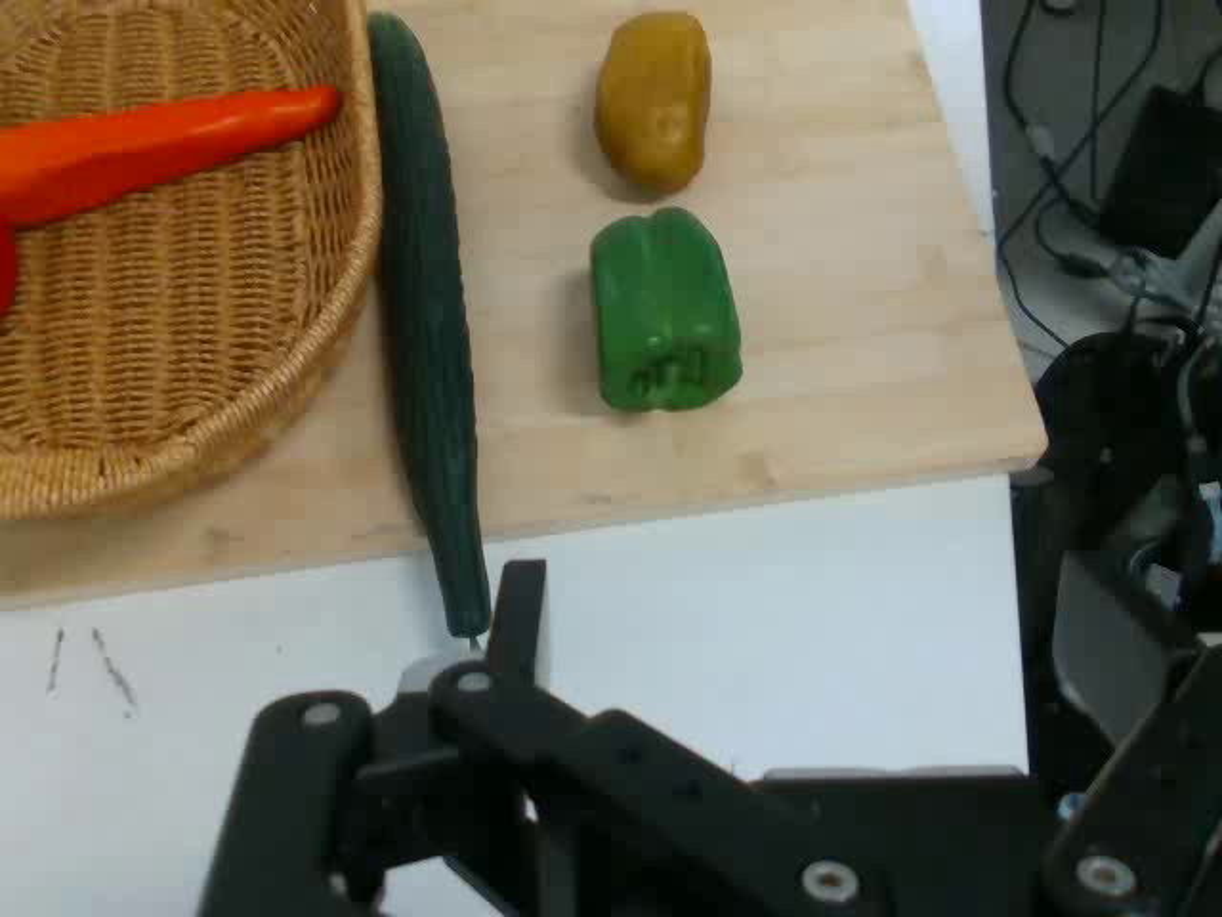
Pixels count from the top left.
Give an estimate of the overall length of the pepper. 8.7 centimeters
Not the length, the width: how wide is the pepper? 5.9 centimeters
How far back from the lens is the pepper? 47.1 centimeters
